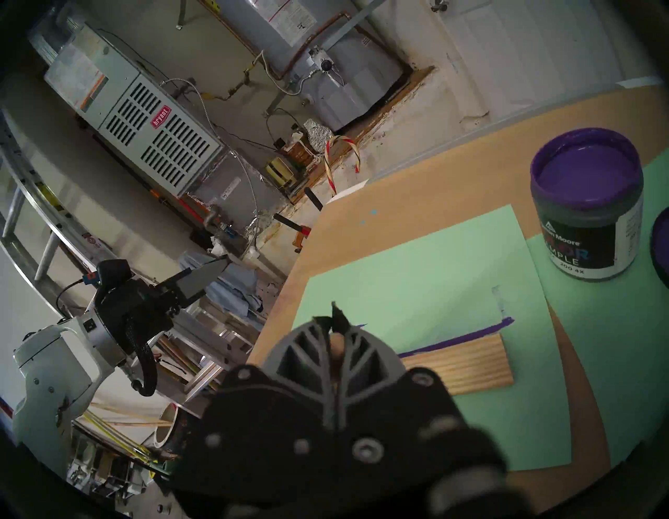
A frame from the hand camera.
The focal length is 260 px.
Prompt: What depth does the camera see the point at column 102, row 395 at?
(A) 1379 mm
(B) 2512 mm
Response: A

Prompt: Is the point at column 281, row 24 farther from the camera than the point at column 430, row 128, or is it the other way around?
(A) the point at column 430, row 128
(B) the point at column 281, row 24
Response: A

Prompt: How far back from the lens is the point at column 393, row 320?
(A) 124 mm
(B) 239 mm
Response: B

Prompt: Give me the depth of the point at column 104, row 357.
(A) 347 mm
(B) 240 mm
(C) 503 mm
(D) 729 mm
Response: B

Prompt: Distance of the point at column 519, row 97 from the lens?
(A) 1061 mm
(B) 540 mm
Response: A

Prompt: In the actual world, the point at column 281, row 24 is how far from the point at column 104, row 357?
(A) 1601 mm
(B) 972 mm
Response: A

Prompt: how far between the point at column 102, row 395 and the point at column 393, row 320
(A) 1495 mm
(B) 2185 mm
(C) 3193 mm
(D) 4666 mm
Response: B

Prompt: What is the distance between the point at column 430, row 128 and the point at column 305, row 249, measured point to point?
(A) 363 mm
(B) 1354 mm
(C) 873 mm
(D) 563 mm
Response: B

